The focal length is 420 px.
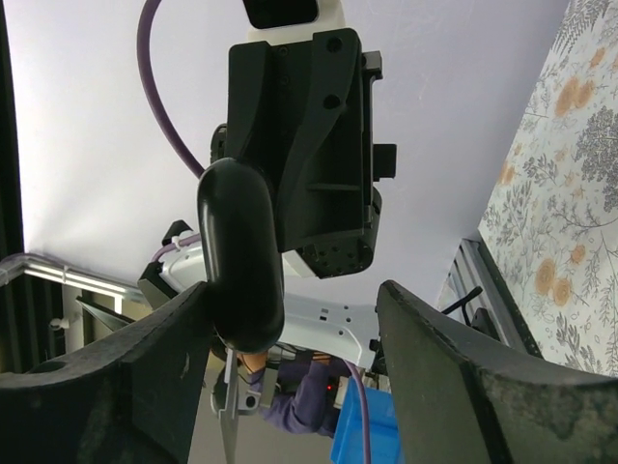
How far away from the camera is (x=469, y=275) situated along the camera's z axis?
0.68 meters

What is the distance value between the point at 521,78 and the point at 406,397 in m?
0.68

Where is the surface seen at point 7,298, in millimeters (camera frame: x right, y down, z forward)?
(-1824, 400, 2447)

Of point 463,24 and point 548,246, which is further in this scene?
point 463,24

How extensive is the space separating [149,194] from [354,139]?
0.71 metres

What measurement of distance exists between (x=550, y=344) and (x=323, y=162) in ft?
1.10

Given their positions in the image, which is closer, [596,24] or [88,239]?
[596,24]

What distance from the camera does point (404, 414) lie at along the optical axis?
0.11 m

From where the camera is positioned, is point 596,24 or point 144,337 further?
point 596,24

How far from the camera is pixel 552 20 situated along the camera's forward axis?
612mm

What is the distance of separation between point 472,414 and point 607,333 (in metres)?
0.34

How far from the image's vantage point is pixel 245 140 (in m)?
0.19

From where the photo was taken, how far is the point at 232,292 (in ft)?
0.41

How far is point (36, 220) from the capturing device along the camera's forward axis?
0.91 meters

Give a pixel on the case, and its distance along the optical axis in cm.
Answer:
(239,256), 12.2 cm

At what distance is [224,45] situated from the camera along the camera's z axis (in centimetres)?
69.9

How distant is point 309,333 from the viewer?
0.49 metres

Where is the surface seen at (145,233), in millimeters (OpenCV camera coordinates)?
(-347, 3, 874)
